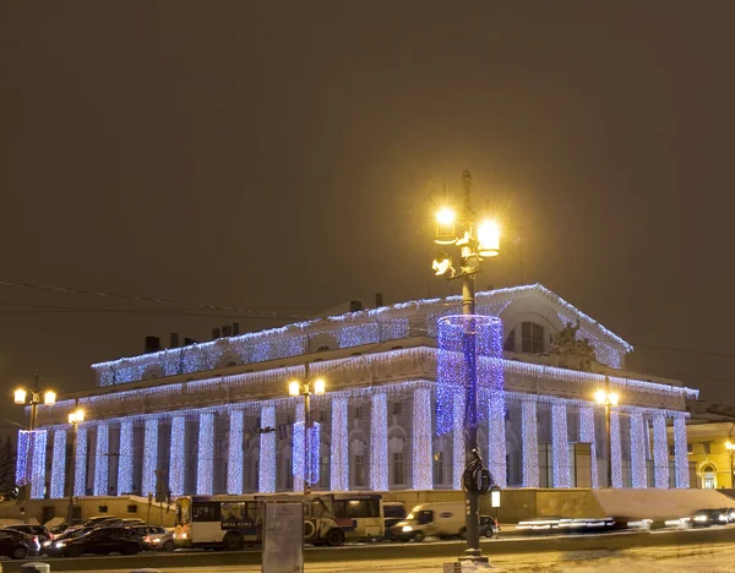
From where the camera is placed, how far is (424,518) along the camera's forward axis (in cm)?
4694

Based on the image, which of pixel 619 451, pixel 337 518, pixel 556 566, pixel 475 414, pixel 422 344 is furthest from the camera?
pixel 619 451

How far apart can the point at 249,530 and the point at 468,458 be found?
83.6 ft

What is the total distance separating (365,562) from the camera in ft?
104

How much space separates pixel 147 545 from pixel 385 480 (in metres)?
22.3

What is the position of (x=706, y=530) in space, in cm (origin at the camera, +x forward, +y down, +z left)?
(3875, 887, -1230)

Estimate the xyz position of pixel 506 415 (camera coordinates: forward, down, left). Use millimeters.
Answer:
(71438, 8650, -9306)

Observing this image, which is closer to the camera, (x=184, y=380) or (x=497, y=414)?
(x=497, y=414)

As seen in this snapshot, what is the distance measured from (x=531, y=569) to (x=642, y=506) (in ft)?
91.6

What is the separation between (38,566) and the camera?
1775cm

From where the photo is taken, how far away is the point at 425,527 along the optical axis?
154 ft

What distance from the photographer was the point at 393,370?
63844 mm

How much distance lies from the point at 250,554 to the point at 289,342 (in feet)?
156

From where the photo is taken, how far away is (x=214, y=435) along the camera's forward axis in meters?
79.0

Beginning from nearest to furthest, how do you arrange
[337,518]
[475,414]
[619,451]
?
[475,414]
[337,518]
[619,451]

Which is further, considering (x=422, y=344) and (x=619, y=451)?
(x=619, y=451)

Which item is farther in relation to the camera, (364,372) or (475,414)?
(364,372)

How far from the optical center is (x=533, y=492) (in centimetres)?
5941

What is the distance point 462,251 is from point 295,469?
39.0 meters

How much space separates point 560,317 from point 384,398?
58.8ft

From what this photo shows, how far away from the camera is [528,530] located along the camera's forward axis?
50906mm

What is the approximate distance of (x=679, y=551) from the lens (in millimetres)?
33156

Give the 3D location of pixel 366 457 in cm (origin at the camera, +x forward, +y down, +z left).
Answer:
(6819, 1092, 4)
